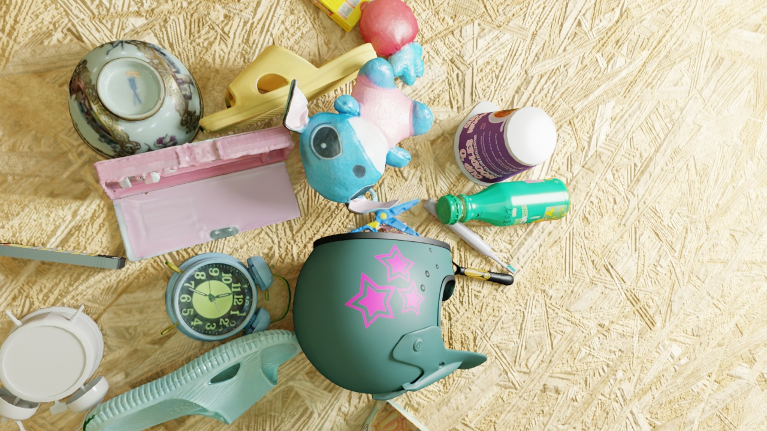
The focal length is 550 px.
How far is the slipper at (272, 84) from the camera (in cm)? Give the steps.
Edge pixels: (199, 123), (371, 44)
Real size across the line of sight ≈ 25.0 cm
Size in pixels = sqrt((371 - 199)^2 + (123 - 44)^2) = 189 px
Depth = focal length * real size / size in pixels = 550 * 25.0 / 189 = 72.8 cm
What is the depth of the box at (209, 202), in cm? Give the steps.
Edge pixels: (100, 183), (294, 144)
Real size across the line of sight ≈ 24.9 cm
Size in pixels = sqrt((294 - 100)^2 + (183 - 144)^2) = 198 px
Depth = focal length * real size / size in pixels = 550 * 24.9 / 198 = 69.2 cm
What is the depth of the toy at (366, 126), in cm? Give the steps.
Edge pixels: (368, 61), (368, 213)
Real size across the line of sight ≈ 19.8 cm
Size in pixels = 213 - 61 = 152 px
Depth = focal length * real size / size in pixels = 550 * 19.8 / 152 = 71.6 cm
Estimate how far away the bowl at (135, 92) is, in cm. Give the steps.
Edge pixels: (68, 101), (202, 101)
Real size across the line of sight ≈ 16.3 cm
Size in pixels = 202 - 68 = 134 px
Depth = focal length * real size / size in pixels = 550 * 16.3 / 134 = 66.9 cm
